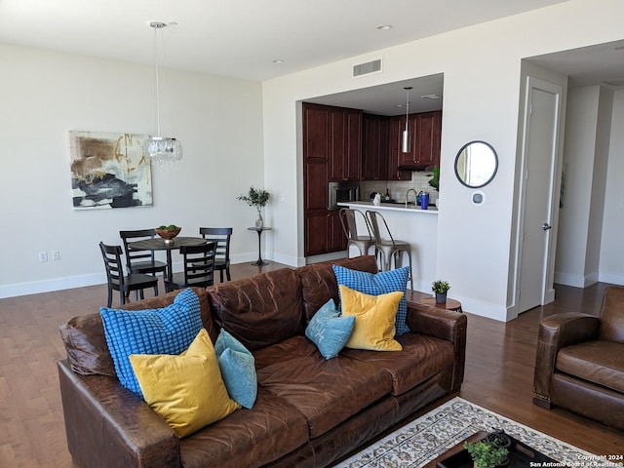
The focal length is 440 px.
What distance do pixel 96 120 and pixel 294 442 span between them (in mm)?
5180

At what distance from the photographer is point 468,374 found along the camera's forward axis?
3285mm

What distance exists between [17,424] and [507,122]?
15.0 ft

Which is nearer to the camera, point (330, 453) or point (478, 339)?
point (330, 453)

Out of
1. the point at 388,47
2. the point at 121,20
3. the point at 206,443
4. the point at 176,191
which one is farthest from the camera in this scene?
the point at 176,191

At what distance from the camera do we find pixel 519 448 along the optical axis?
5.58 ft

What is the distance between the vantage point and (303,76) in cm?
644

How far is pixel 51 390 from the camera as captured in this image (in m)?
3.06

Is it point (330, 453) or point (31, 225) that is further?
point (31, 225)

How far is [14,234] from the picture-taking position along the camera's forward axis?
524 cm

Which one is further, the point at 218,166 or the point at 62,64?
the point at 218,166

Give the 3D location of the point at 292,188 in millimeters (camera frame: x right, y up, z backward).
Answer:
(-301, 719, -6961)

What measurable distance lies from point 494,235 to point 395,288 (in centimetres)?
194

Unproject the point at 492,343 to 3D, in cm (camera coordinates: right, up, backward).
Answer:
(160, -97, -389)

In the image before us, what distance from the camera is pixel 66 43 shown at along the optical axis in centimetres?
501

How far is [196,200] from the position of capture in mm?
6664

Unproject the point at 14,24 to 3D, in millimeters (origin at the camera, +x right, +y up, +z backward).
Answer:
(-2959, 2078, -4363)

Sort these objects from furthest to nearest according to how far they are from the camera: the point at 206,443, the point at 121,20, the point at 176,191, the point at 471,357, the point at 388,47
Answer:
the point at 176,191 > the point at 388,47 > the point at 121,20 > the point at 471,357 > the point at 206,443

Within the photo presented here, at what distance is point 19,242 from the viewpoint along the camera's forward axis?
529 cm

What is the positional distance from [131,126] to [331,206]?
332 cm

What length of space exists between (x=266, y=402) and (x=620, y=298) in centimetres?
243

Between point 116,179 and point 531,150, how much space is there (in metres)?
5.04

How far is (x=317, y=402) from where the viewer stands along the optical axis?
2105 mm
